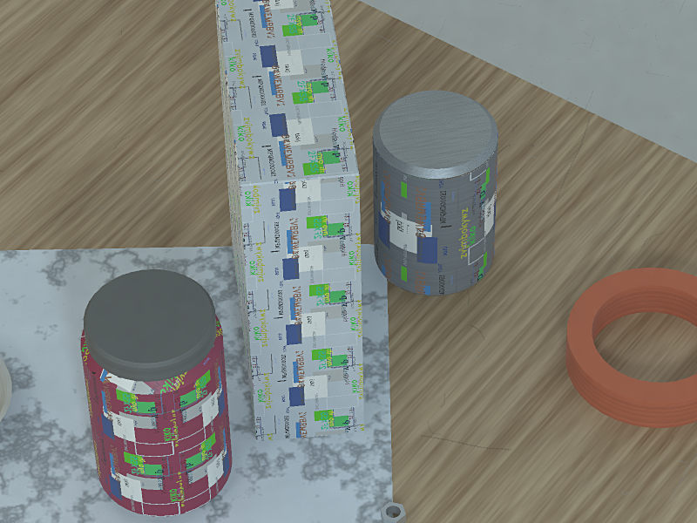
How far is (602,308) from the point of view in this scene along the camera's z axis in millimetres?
1639

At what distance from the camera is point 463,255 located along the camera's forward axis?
1648 millimetres

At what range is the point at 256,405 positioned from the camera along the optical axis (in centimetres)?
157.4

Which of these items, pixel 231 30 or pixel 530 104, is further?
pixel 530 104

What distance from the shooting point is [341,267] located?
4.908 ft

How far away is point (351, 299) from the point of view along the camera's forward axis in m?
1.52

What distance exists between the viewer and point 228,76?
149.7 cm

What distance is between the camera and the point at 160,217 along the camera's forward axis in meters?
1.72

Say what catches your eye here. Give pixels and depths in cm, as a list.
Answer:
- box [293, 215]: 146.2 cm
- can [435, 192]: 160.2 cm

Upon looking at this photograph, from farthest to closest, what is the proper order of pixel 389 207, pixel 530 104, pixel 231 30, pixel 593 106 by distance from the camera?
pixel 593 106
pixel 530 104
pixel 389 207
pixel 231 30

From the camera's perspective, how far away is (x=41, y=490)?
5.176 feet

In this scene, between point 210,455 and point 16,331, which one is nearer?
point 210,455

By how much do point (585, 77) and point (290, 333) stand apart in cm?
121.3

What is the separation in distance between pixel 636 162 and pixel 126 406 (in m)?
0.43

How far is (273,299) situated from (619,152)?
1.114 ft

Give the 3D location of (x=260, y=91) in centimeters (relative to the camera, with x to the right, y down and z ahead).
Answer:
(-4.8, -9.2, 148.8)

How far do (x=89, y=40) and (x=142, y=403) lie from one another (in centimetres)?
42.3

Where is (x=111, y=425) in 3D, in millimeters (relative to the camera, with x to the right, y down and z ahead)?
(-130, 90, 1508)
